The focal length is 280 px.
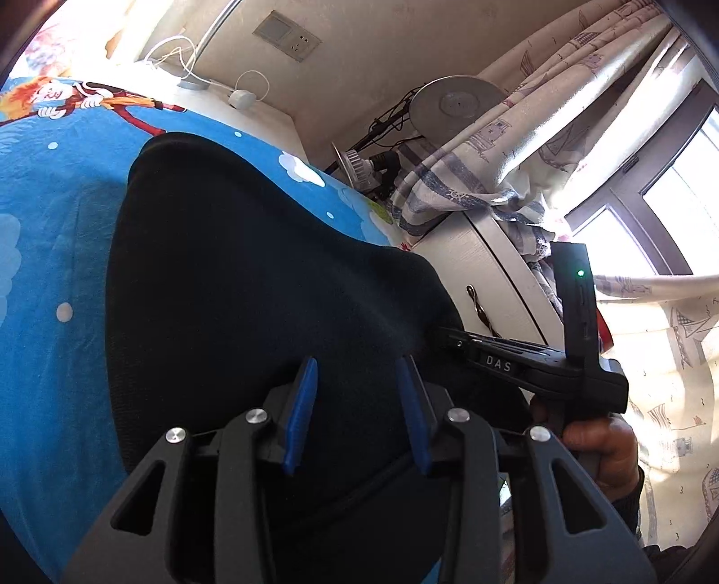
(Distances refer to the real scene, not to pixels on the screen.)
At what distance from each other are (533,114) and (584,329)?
0.488 meters

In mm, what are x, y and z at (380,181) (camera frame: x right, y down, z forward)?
(59, -304, 689)

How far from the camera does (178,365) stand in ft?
0.323

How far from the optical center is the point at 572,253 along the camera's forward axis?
14.7 cm

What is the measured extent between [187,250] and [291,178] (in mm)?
288

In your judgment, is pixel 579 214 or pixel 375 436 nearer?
pixel 375 436

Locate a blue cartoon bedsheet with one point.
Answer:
(50, 250)

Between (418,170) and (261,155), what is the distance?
368 millimetres

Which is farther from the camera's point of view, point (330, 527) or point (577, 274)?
point (577, 274)

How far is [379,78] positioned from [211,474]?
3.079 ft

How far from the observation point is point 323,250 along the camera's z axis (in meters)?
0.220

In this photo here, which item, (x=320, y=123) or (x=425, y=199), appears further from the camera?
(x=320, y=123)

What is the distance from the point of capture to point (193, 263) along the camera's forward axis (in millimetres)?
125

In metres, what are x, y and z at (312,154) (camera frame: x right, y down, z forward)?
(-0.153, -0.470, 0.827)

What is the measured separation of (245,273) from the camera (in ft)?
0.474

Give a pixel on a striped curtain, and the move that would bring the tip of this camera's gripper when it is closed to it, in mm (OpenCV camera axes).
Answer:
(471,180), offset (215, -257, 338)

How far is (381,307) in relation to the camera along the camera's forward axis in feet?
0.756

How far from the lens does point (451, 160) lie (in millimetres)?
475

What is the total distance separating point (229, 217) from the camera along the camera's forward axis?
0.156m
